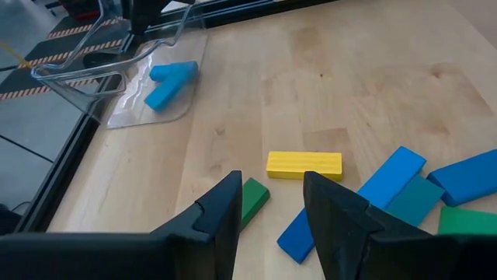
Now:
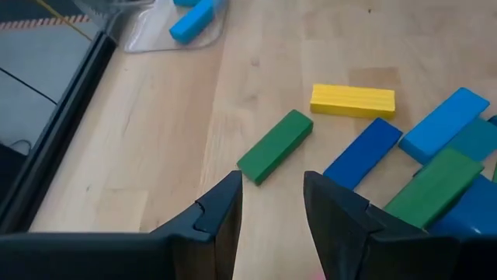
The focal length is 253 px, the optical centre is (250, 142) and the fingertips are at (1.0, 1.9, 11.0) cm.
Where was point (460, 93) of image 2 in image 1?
[400, 152]
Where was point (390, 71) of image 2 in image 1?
[340, 133]
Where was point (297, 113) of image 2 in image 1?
[253, 182]
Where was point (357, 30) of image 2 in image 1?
[311, 94]
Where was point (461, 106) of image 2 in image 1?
[402, 163]
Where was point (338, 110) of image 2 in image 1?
[291, 175]
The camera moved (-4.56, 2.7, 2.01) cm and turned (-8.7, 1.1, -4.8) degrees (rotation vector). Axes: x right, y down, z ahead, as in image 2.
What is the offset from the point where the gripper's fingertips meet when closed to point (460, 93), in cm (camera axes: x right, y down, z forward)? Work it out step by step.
In image 1: (400, 152)
Lens distortion: small
With the camera's turn undone = (400, 152) rotated by (8.7, -1.1, 4.8) degrees = (394, 126)
Shift in x = 394 - 460 = -66 px
Pixels from centre = 394 - 250 = 144 px
Depth = (focal length * move right - pixels from centre * move ahead) / shift = (253 * (-4.56) - 144 * 2.01) / (-66) = (-1153.68 - 289.44) / (-66) = -1443.12 / (-66) = 21.9 cm
Right of the camera ~ 18.5 cm
Down from the camera ~ -4.3 cm
Offset = (right, down, depth) - fingertips = (18.5, -4.3, 21.9) - (1.0, 1.9, 11.0) = (17.5, -6.2, 10.9) cm
Would the fingertips close on that exact spot? no
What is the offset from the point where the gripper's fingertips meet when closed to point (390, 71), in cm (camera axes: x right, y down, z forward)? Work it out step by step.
In image 1: (340, 133)
Lens distortion: small
With the camera's turn undone = (340, 133) rotated by (8.7, -1.1, 4.8) degrees = (338, 102)
Shift in x = 338 - 390 = -52 px
Pixels from centre = 338 - 250 = 88 px
Depth = (focal length * move right - pixels from centre * move ahead) / shift = (253 * (-4.56) - 88 * 2.01) / (-52) = (-1153.68 - 176.88) / (-52) = -1330.56 / (-52) = 25.6 cm
Right of the camera = (x - centre x) * depth / focal length = (390 - 250) * 25.6 / 253 = 14.2 cm
Down from the camera = (y - centre y) * depth / focal length = (71 - 142) * 25.6 / 253 = -7.2 cm
Offset = (right, down, depth) - fingertips = (14.2, -7.2, 25.6) - (1.0, 1.9, 11.0) = (13.2, -9.1, 14.6) cm
Would the fingertips close on that exact spot? no
